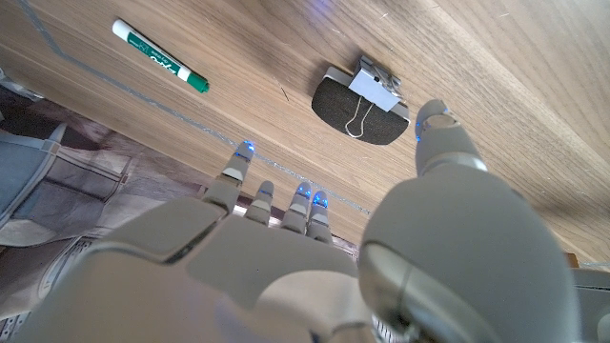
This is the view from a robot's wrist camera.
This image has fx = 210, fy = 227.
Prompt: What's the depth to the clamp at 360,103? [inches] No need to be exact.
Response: 9 in, roughly.

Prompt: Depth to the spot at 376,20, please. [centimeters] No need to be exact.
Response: It's roughly 19 cm from the lens.

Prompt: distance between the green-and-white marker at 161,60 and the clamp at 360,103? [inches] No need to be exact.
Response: Just about 11 in.

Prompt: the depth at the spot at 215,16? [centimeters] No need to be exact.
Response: Roughly 23 cm.

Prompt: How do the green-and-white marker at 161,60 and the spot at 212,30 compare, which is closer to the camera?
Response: It's the spot at 212,30.

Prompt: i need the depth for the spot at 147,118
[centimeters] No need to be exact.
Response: It's about 47 cm away.

